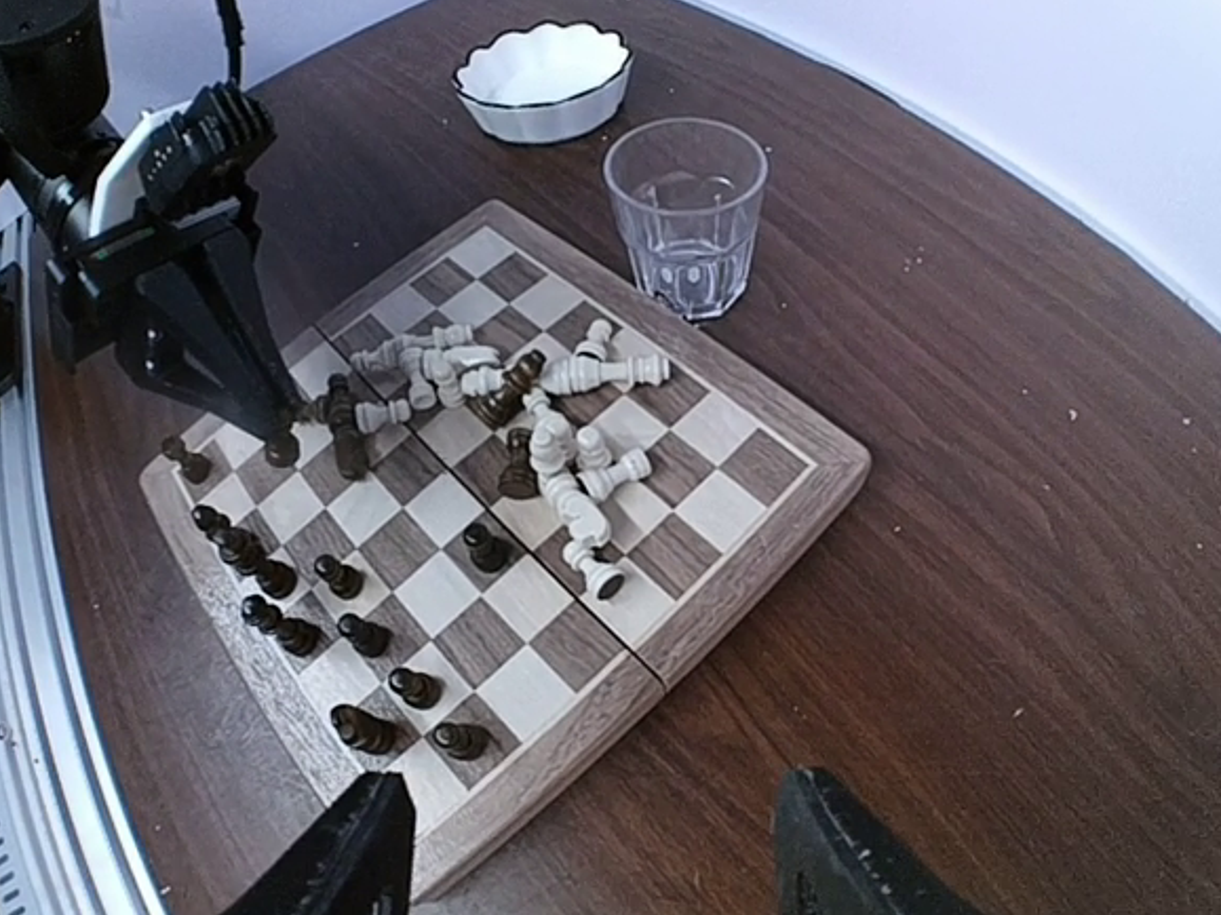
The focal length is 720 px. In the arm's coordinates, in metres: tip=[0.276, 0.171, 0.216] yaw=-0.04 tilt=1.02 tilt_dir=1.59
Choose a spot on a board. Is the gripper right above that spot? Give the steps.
Board: pixel (555, 667)
Spot straight below the gripper: (647, 842)
Offset right in the image ≈ -0.034 m
Offset up in the image ≈ 0.074 m
Image right, in the arm's axes = (cos(yaw), sin(yaw)) = (cos(-0.04), sin(-0.04)) = (0.999, -0.040)
Image up, in the arm's axes = (-sin(yaw), cos(yaw)) = (0.040, 0.999)
Move = offset right × image right + offset up × image up = -0.034 × (0.999, -0.040) + 0.074 × (0.040, 0.999) = (-0.031, 0.075) m
Target = tip + move = (0.276, 0.171) + (-0.031, 0.075) = (0.245, 0.246) m
Length of the move = √((-0.031)² + 0.075²) = 0.081 m
Lined up (within 0.02 m)? 0.081 ≥ 0.02, so no
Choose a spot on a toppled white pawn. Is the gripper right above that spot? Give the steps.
Toppled white pawn: pixel (635, 466)
Spot straight below the gripper: (647, 842)
Offset right in the image ≈ 0.005 m
Offset up in the image ≈ 0.159 m
Image right, in the arm's axes = (cos(yaw), sin(yaw)) = (cos(-0.04), sin(-0.04)) = (0.999, -0.040)
Image up, in the arm's axes = (-sin(yaw), cos(yaw)) = (0.040, 0.999)
Move = offset right × image right + offset up × image up = 0.005 × (0.999, -0.040) + 0.159 × (0.040, 0.999) = (0.011, 0.159) m
Target = tip + move = (0.276, 0.171) + (0.011, 0.159) = (0.287, 0.330) m
Length of the move = √(0.011² + 0.159²) = 0.159 m
Lined up (within 0.02 m)? 0.159 ≥ 0.02, so no
